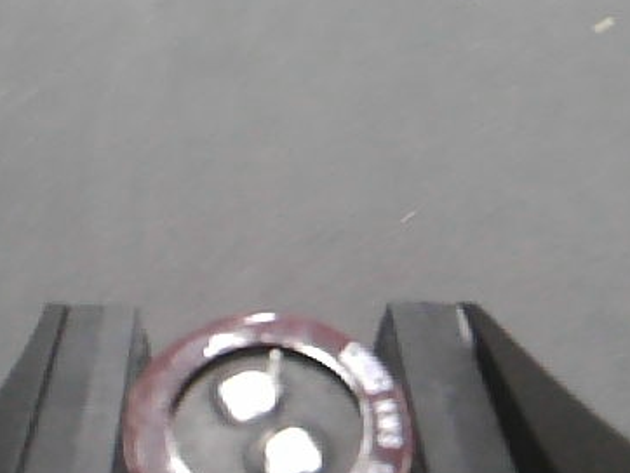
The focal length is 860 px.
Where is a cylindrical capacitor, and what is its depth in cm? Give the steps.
Pixel: (267, 432)
Opposite edges: (124, 446), (411, 446)
Span in pixels = 411 - 124 = 287 px
Physical span ~ 2.8 cm
Distance = focal length * physical span / span in pixels = 860 * 2.8 / 287 = 8.4 cm
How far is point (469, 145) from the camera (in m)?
0.523
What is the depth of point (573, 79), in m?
0.567
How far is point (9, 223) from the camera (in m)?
0.468
